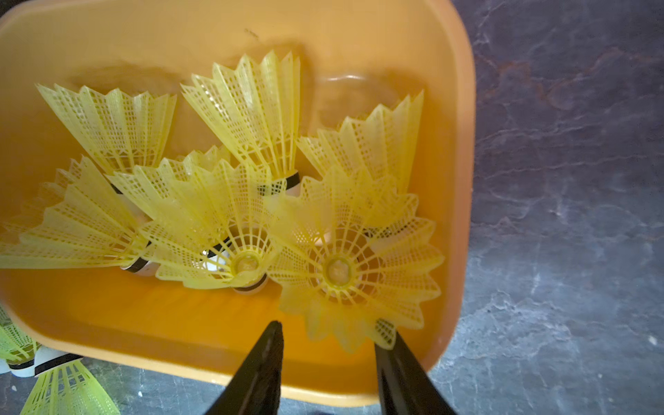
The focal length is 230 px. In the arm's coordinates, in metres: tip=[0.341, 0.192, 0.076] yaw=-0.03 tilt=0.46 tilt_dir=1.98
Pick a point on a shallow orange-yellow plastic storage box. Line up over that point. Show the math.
Shallow orange-yellow plastic storage box: pixel (463, 143)
Going straight down, the gripper lands at: (349, 277)
Offset right in the image: about 0.047 m
Offset up in the image: about 0.070 m
Image right, in the arm's axes = (cos(yaw), sin(yaw)) = (cos(-0.03), sin(-0.03)) = (1.000, -0.030)
Image up, in the arm's axes = (-sin(yaw), cos(yaw)) = (0.030, 1.000)
Move = offset right * image right + offset up * image up = 0.047 * (1.000, -0.030) + 0.070 * (0.030, 1.000) = (0.049, 0.069) m
Goal = tip + move = (0.341, 0.192) + (0.049, 0.069) = (0.390, 0.261) m
Distance to move = sqrt(0.049^2 + 0.069^2) = 0.085 m
Lined up before moving (within 0.02 m)? 0.085 >= 0.02, so no
